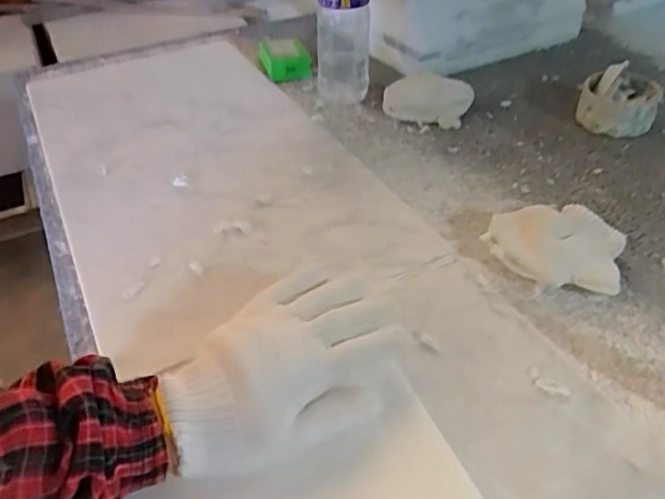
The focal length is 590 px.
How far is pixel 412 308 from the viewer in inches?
18.22

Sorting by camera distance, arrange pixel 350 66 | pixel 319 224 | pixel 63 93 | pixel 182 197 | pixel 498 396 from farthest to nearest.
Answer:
pixel 63 93 > pixel 350 66 > pixel 182 197 > pixel 319 224 > pixel 498 396

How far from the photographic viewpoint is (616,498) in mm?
351

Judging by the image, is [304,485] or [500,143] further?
[500,143]

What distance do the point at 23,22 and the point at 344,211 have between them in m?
2.321

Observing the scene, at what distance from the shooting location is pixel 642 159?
619 mm

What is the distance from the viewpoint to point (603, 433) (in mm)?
382

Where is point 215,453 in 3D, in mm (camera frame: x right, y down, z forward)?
(-68, 119, 350)

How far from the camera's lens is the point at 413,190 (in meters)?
0.586

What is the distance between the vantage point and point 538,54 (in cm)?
80.3

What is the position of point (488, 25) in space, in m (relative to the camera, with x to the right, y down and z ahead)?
(0.206, -0.297, 0.770)

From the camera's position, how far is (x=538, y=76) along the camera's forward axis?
75.2 cm

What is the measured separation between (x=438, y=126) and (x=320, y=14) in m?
0.184

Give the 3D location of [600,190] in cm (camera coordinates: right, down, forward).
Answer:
(26.6, -5.9, 58.4)

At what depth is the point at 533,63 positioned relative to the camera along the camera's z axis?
78.6 cm

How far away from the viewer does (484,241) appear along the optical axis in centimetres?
50.3

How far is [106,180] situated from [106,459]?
417mm

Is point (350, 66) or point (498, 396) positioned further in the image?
point (350, 66)

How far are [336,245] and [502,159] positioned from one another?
22.7 centimetres

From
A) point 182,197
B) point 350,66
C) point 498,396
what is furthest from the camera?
point 350,66

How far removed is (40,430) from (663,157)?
618 millimetres

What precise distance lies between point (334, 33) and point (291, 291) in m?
0.387

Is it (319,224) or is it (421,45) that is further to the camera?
(421,45)
